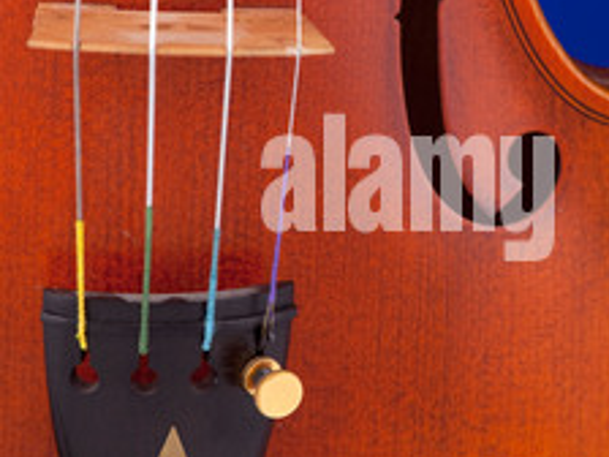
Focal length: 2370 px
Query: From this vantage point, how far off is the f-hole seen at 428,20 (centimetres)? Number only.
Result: 37.7
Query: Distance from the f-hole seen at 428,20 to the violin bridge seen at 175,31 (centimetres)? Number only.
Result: 4.3
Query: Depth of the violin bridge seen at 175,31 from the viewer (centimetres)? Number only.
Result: 35.7
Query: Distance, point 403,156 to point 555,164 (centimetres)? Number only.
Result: 2.5
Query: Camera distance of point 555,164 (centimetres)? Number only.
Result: 38.2
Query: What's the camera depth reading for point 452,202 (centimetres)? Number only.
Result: 38.0
